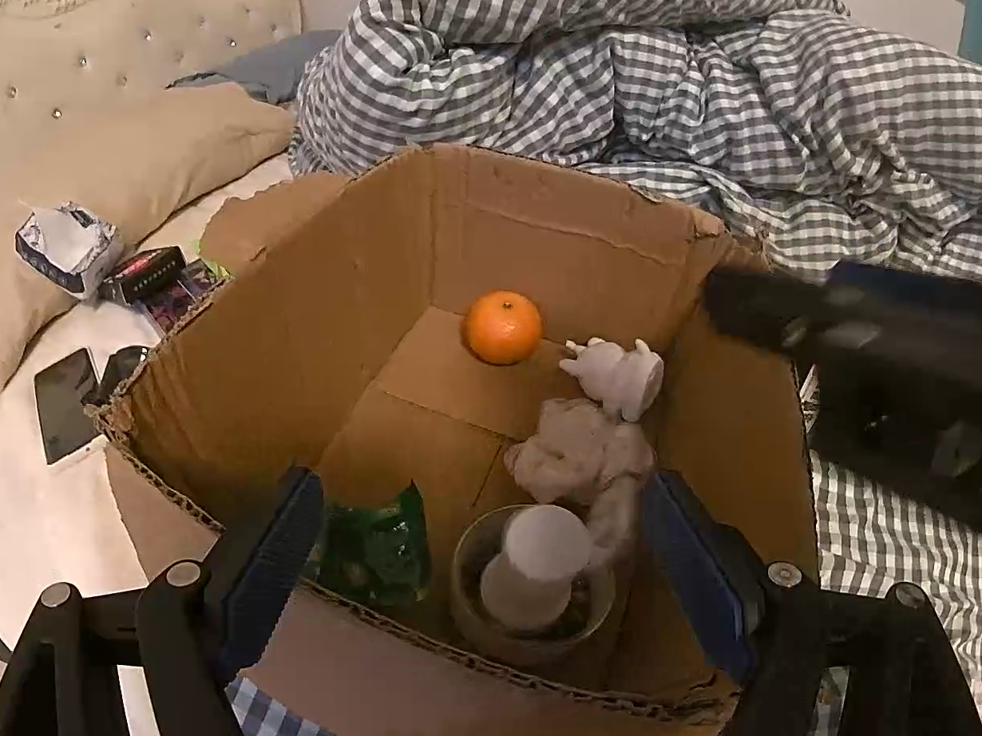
If the torn tissue pack @ (65, 245) were nudged slightly to the right in the image, would the gap between it and the orange tangerine @ (504, 326) in the photo shrink?
Yes.
In a per-half count of items, which half's total, left or right, does the dark flat box @ (153, 269) not add to?
Right.
A crop window starts centred on the image; to bring it closer to the open cardboard box @ (277, 309), should it slide left or right?
Left.
From the camera's view, which side of the phone @ (65, 401) should I push, left or right, to slide it away from the orange tangerine @ (504, 326)?
Right.
Starting from the centre of the picture, which direction leads toward the phone @ (65, 401), left or right?
Left.
Which way should the camera pan to push the dark flat box @ (153, 269) further from the centre of the view, right or left?
Right.
